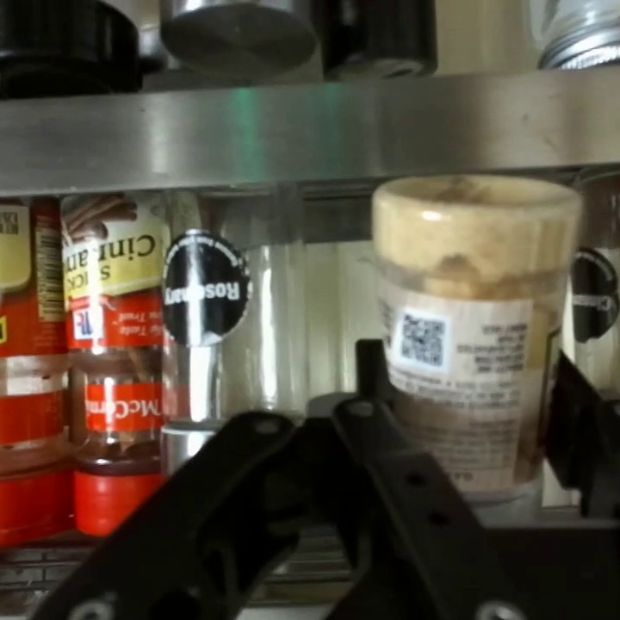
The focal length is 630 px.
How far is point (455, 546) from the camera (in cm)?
8.1
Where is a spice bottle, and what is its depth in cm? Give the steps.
Location: (470, 370)
Edge pixels: (384, 330), (556, 351)
Apparent span = sqrt((556 - 384)^2 + (351 - 330)^2) = 173 px
Physical span ≈ 3.7 cm
Depth = focal length * physical span / apparent span = 630 * 3.7 / 173 = 13.5 cm
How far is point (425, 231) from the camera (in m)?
0.126
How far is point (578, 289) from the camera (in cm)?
20.7
